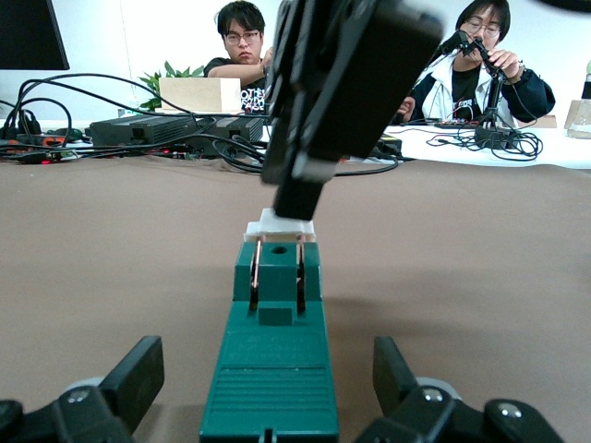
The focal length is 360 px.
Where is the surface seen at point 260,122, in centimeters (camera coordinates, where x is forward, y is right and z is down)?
(78.1, -8.1, -22.6)

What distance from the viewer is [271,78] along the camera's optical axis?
0.214 meters

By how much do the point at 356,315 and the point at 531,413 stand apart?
119 millimetres

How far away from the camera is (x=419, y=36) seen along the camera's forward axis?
116 mm

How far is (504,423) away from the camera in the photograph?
9.3 cm

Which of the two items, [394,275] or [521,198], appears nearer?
[394,275]

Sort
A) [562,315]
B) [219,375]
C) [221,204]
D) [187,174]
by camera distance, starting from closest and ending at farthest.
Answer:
[219,375], [562,315], [221,204], [187,174]

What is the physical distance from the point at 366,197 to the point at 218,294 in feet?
0.822

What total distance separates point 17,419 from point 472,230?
13.44 inches

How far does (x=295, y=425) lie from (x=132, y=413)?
0.188ft

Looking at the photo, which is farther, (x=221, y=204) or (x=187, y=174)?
(x=187, y=174)

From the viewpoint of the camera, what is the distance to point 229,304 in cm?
22.1

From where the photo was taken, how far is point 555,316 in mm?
212

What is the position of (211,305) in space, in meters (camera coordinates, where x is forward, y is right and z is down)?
(0.219, -0.053, 0.049)

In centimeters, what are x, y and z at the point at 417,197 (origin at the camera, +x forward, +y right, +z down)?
(42.6, 14.3, -3.3)

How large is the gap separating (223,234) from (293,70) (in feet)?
0.611

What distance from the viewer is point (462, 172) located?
1.813 ft

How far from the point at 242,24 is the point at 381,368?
1.639 m

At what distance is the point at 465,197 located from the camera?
1.415 ft

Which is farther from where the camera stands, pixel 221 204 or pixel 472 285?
pixel 221 204

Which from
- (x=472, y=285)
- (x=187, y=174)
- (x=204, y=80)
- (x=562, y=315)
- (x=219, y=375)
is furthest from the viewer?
(x=204, y=80)

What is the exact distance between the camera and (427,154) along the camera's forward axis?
72.6 centimetres

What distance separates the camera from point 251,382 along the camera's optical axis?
0.125m
